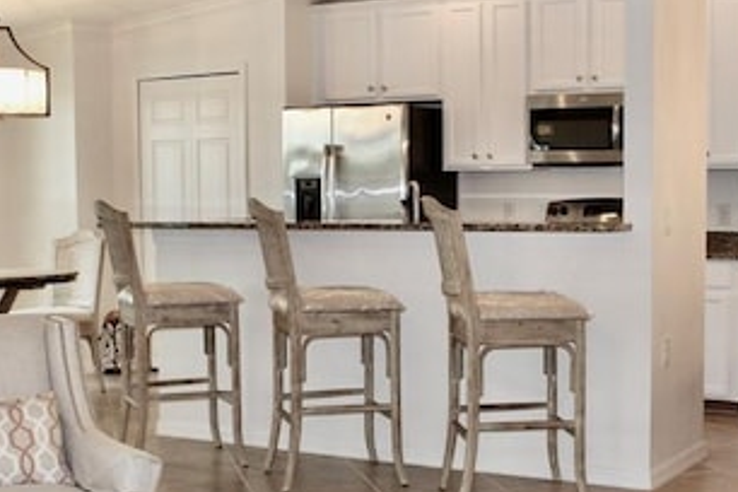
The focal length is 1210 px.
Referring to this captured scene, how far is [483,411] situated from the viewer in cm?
491

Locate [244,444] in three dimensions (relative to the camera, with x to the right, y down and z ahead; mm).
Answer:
(-600, 968, 5919)

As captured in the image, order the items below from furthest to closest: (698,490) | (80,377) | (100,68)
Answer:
(100,68) > (698,490) > (80,377)

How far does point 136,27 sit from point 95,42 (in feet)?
1.13

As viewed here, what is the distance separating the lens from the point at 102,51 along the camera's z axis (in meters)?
9.53

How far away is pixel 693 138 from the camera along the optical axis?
206 inches

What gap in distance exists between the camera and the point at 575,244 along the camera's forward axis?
495cm

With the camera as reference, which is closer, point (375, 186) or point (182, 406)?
point (182, 406)

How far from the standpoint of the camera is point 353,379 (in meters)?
5.60

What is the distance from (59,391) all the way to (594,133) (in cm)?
449

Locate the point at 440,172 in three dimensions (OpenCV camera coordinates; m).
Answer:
(0.47, -0.48, 7.89)

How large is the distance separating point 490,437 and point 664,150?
4.74 ft

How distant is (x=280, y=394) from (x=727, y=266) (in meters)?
2.66

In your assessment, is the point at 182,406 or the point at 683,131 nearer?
the point at 683,131

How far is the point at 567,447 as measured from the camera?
5.10m

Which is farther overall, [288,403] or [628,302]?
[288,403]

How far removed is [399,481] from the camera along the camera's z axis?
198 inches

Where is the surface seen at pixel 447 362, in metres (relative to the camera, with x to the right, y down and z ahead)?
(0.34, 0.51, 5.26)

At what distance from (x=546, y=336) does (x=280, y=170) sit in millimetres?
4099

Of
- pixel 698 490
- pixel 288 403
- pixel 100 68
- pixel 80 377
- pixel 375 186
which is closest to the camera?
pixel 80 377

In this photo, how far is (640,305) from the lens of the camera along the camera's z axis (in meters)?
4.83

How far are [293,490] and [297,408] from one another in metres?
0.34

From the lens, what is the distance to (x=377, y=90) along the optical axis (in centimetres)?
814
